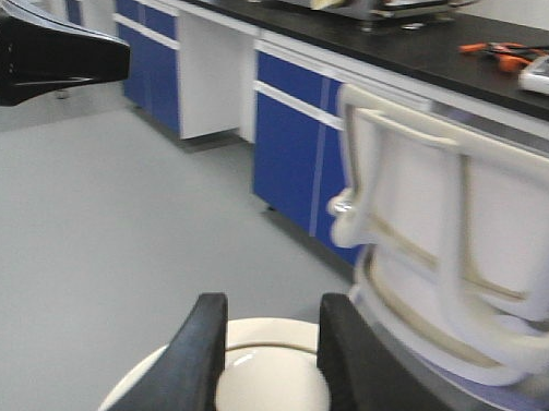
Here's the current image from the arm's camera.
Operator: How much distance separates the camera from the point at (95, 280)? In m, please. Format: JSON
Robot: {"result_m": 1.787}
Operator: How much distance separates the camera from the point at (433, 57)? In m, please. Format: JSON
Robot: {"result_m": 1.402}
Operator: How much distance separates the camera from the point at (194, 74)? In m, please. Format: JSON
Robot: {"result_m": 2.529}
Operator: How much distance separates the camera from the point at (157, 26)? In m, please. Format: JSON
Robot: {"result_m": 2.544}
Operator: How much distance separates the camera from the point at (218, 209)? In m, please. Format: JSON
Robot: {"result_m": 2.217}
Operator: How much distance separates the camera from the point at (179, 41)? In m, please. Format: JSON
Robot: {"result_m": 2.418}
